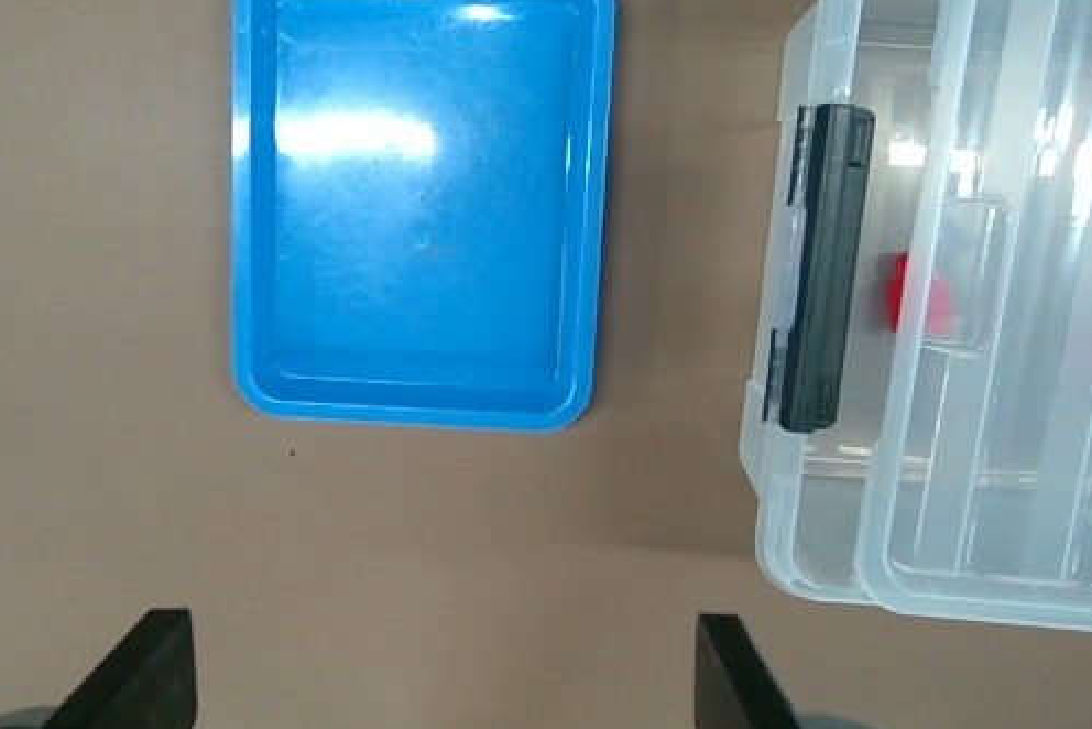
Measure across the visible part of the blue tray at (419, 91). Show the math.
Actual size ≈ 26.2 cm
Opposite edges: (235, 182), (602, 193)
Size in pixels = √((602 - 235)² + (193 - 182)²) = 367 px
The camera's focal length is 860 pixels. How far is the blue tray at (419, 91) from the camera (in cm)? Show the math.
Distance = focal length × actual size / size in pixels = 860 × 26.2 / 367 = 61.4 cm
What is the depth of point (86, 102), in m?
0.63
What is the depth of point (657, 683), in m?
0.69
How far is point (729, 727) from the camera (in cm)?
12.6
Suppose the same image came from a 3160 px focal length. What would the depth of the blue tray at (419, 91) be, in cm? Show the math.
Distance = focal length × actual size / size in pixels = 3160 × 26.2 / 367 = 225.6 cm
